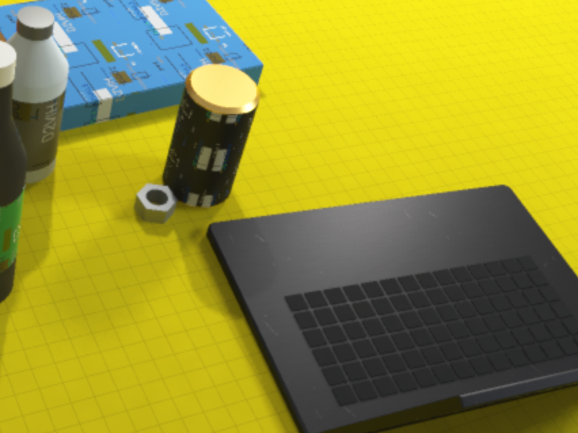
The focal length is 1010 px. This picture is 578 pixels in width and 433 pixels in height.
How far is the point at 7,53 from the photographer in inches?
25.55

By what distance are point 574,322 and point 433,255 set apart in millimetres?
137

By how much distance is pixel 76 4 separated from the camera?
104.9cm

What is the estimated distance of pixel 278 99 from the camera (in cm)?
107.3

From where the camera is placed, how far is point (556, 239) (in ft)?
3.381

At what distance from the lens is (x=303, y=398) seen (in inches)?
31.29

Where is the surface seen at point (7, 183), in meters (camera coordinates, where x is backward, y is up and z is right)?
(-0.697, 0.023, -0.198)

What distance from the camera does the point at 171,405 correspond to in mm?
771

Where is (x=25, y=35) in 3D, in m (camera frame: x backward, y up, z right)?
(-0.799, 0.146, -0.213)

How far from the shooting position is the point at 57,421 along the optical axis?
28.91 inches

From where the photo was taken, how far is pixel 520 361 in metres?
0.883

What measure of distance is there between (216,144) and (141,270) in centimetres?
12.6

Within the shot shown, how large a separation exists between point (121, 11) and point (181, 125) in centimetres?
24.7
